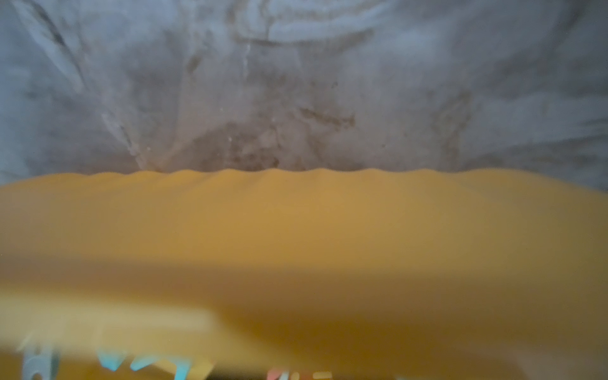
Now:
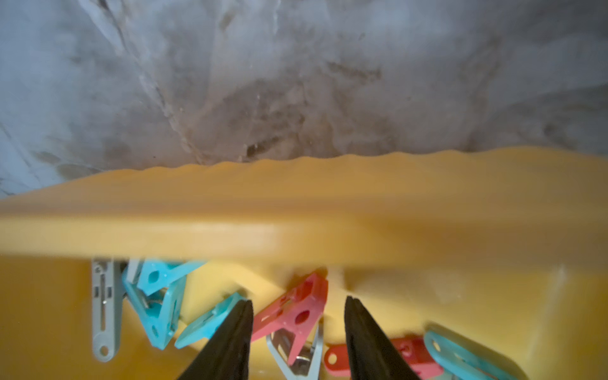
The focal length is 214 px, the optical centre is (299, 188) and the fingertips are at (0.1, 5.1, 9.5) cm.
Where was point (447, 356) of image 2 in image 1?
out of view
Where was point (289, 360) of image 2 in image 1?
out of view
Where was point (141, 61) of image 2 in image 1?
[103, 99]
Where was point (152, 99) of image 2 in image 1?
[117, 137]
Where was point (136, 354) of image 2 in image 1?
out of view
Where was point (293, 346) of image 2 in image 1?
out of view
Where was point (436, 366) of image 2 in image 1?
out of view
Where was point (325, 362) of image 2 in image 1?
out of view
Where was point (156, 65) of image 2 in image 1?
[120, 104]
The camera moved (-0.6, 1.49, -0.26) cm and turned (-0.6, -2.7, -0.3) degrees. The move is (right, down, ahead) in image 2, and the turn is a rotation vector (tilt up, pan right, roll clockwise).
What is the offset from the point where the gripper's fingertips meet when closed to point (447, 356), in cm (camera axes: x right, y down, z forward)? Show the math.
Match in image 1: out of view, so can't triangulate
Estimated depth ≈ 9.8 cm
Right of the camera ≈ 6.8 cm
Down from the camera ≈ 7.2 cm
From the fingertips = (right, down, depth) - fingertips = (6.8, 7.2, 9.8) - (0.1, 5.1, 9.5) = (6.7, 2.1, 0.3) cm
Would closing now pinch that exact spot? no
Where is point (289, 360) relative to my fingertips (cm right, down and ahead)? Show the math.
Match in image 1: out of view, so can't triangulate
Estimated depth ≈ 11.2 cm
Right of the camera ≈ -0.5 cm
Down from the camera ≈ 8.4 cm
From the fingertips = (right, down, depth) - fingertips = (-0.5, 8.4, 11.2) - (0.1, 5.1, 9.5) = (-0.6, 3.3, 1.7) cm
Would closing now pinch that exact spot? no
